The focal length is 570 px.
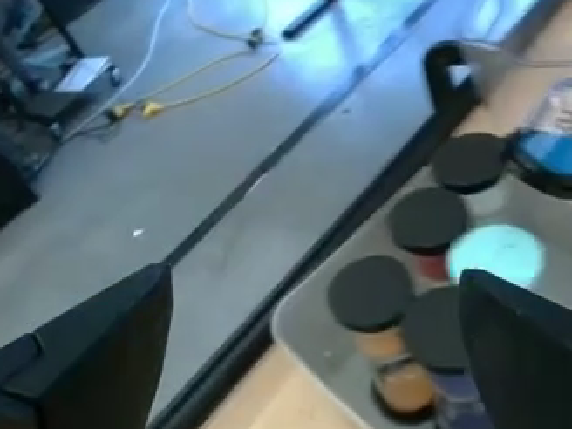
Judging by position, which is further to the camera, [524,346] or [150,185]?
[150,185]

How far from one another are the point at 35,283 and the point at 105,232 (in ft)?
1.070

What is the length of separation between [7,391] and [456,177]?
1.007 ft

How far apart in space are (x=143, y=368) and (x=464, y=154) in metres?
0.292

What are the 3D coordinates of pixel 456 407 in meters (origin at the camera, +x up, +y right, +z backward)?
(-0.100, 0.088, -0.300)

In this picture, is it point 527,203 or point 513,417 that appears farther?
point 527,203

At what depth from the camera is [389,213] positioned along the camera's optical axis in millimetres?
334

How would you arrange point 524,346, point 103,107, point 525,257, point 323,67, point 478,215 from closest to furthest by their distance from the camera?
point 524,346, point 525,257, point 478,215, point 323,67, point 103,107

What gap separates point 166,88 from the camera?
303.3 cm

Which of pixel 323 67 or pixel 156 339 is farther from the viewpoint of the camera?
pixel 323 67

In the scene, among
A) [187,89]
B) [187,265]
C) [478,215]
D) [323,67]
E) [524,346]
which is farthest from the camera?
[187,89]

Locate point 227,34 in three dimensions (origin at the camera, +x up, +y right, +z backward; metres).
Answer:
(1.061, -0.345, -3.262)

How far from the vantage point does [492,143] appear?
34.0 centimetres

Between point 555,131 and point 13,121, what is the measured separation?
137.38 inches

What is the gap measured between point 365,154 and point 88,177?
4.548 feet

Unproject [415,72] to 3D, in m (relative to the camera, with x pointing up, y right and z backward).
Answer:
(0.571, 0.518, -2.263)

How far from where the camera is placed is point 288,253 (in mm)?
1762

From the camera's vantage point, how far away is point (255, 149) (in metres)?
2.279

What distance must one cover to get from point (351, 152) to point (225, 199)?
1.611 ft

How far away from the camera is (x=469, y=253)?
0.295 metres

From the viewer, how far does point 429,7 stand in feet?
8.528

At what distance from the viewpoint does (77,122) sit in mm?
3163

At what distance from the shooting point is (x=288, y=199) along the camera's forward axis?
1960 mm
